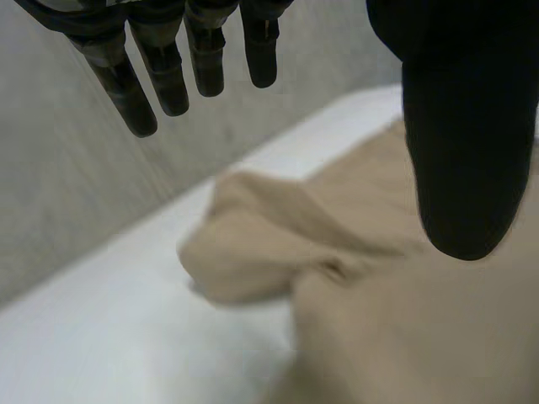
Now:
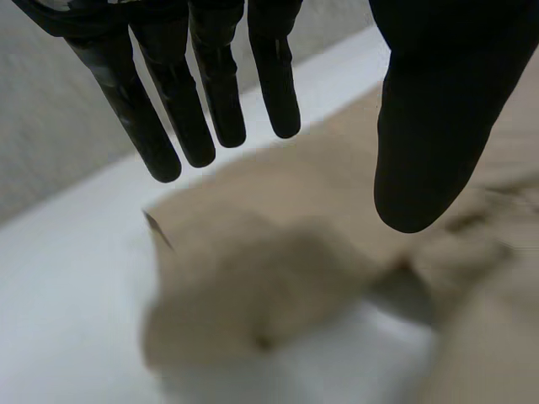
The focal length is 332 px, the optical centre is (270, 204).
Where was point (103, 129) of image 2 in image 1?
[108, 207]
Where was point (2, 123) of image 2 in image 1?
[30, 210]
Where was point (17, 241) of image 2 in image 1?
[38, 306]
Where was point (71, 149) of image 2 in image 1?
[82, 226]
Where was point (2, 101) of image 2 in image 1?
[31, 194]
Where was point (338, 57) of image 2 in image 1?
[303, 134]
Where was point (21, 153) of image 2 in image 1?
[43, 233]
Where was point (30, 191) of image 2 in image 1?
[49, 262]
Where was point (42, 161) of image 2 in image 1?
[59, 237]
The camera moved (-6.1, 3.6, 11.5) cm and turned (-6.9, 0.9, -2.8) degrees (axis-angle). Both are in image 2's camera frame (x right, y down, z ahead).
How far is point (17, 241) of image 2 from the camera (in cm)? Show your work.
Same point in image 1: (38, 306)
Lens distortion: small
With the camera's turn undone = (38, 306) rotated by (6.9, -0.9, 2.8) degrees = (33, 253)
Parallax in x = 33 - 17 = 16 px
Pixels from centre = 33 - 270 = -237 px
Depth = (focal length * move right - pixels from centre * move ahead) / parallax = (332 * (-6.1) - (-237) * 11.5) / 16 = (-2025.2 - (-2725.5)) / 16 = 700.3 / 16 = 43.8 cm
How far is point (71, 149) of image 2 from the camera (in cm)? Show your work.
Same point in image 1: (82, 226)
Lens distortion: small
With the camera's turn undone = (82, 226) rotated by (6.9, -0.9, 2.8) degrees = (75, 177)
Parallax in y = 177 - 149 = 28 px
Pixels from centre = 177 - 204 = -27 px
Depth = (focal length * move down - pixels from centre * move ahead) / parallax = (332 * 3.6 - (-27) * 11.5) / 28 = (1195.2 - (-310.5)) / 28 = 1505.7 / 28 = 53.8 cm
